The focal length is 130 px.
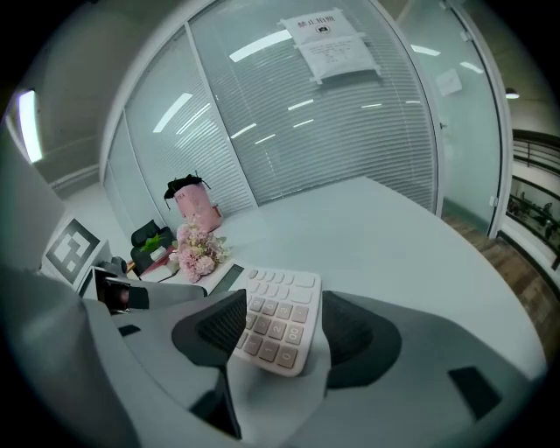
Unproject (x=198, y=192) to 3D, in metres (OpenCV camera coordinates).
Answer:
(-0.446, -0.173, 0.625)

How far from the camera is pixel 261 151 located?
65.4cm

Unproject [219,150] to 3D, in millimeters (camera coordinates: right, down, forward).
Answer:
(-371, -440, 679)

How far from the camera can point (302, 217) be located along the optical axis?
0.39 meters

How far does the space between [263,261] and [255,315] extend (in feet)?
0.45

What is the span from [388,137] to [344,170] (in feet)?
0.94

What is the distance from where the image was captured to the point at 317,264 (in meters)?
0.20

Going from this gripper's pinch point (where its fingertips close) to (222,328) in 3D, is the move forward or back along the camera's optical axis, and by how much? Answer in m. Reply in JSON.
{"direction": "back", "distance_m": 0.043}

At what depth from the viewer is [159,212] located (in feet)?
3.48

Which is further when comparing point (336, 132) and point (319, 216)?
point (336, 132)

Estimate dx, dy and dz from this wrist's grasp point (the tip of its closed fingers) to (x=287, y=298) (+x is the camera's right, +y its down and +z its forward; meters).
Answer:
(0.013, 0.031, 0.034)

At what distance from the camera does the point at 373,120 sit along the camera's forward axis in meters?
0.46

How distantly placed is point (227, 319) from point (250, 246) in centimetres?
27.8

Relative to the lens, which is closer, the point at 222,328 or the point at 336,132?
the point at 222,328

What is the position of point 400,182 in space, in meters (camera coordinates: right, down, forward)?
(0.629, -0.228, 0.546)

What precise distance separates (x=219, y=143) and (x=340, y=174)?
0.70 m

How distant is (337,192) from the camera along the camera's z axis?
486 millimetres

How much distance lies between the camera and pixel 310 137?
1.877 ft

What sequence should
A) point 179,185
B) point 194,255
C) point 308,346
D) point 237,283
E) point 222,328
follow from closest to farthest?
point 222,328
point 308,346
point 237,283
point 194,255
point 179,185

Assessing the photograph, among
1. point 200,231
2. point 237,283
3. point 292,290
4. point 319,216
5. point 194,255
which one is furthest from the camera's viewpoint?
point 319,216

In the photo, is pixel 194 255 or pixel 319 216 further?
pixel 319 216

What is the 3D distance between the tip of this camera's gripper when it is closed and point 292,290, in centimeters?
5.3

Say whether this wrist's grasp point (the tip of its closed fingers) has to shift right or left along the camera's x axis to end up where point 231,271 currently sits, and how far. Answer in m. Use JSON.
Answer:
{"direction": "left", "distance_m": 0.072}

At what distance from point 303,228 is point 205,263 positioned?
0.820 feet

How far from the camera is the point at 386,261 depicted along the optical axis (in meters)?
0.15

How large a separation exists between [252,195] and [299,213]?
424 mm

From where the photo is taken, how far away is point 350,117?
0.48 metres
